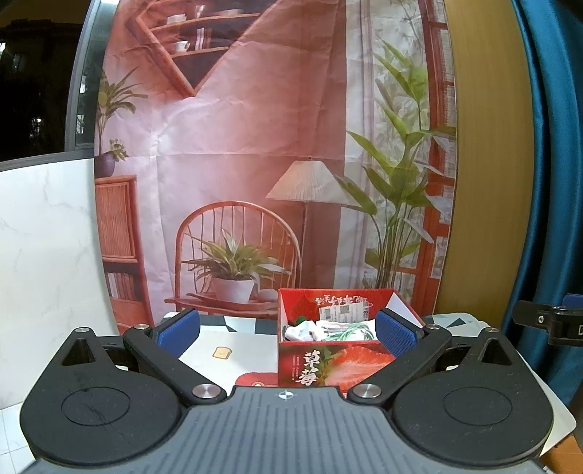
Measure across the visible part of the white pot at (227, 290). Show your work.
Real size ≈ 12.6 cm
Edge pixels: (214, 289), (251, 291)
Size in the image = √((251 − 214)² + (291 − 289)²) = 37 px
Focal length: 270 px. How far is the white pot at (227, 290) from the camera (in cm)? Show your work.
Depth = focal length × real size / size in the image = 270 × 12.6 / 37 = 91.9 cm
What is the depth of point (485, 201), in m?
0.715
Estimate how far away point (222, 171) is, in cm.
76.8
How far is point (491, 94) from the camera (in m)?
0.599
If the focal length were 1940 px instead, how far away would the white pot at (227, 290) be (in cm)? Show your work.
Depth = focal length × real size / size in the image = 1940 × 12.6 / 37 = 660.6 cm
